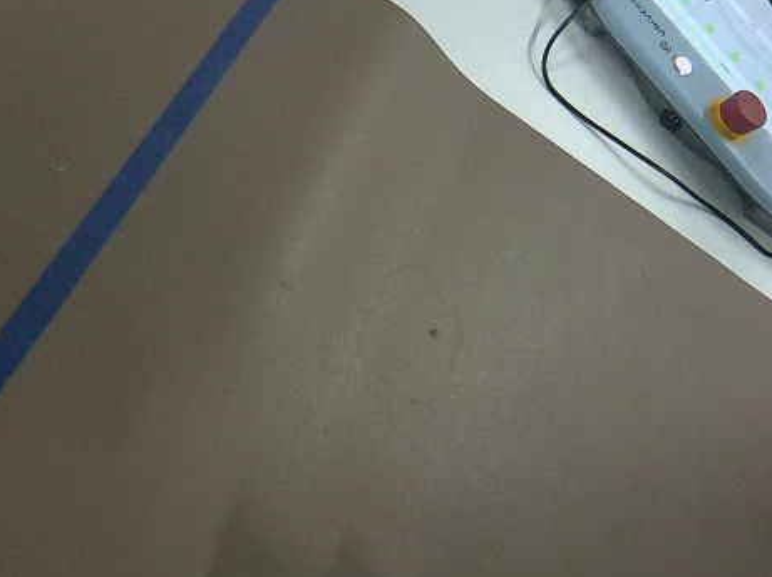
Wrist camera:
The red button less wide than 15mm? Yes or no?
No.
